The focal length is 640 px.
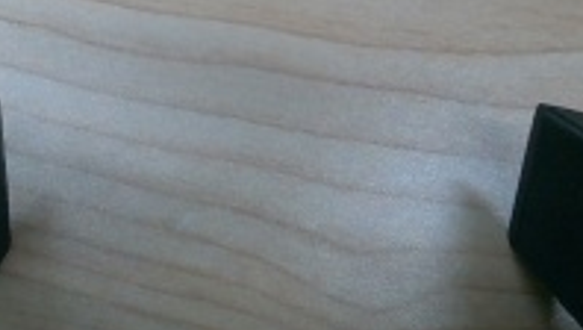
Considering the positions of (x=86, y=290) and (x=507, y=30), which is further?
(x=507, y=30)

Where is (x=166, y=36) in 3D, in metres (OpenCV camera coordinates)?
(-0.024, -0.024, 0.118)

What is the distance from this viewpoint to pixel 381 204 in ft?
0.368

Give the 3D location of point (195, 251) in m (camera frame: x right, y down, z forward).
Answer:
(-0.016, 0.014, 0.105)

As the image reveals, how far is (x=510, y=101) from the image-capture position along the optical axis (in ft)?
0.400

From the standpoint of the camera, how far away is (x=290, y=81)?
0.387ft

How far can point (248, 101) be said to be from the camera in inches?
4.54

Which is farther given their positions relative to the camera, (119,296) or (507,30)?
(507,30)

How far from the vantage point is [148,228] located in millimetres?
105

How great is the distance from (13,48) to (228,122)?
4.3 centimetres

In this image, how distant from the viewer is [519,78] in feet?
0.406

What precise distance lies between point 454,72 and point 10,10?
8.5 centimetres

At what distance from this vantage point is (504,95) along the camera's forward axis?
0.122 metres

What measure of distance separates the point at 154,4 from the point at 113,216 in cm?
4.3

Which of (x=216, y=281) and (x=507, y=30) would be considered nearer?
(x=216, y=281)

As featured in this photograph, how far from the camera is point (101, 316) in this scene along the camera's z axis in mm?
100

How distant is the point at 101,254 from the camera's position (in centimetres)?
10.3

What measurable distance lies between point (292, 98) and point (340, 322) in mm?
39

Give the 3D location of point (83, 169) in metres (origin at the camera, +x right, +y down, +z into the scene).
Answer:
(-0.036, 0.001, 0.107)

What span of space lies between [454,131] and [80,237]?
6.8 cm

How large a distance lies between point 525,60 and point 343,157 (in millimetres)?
40
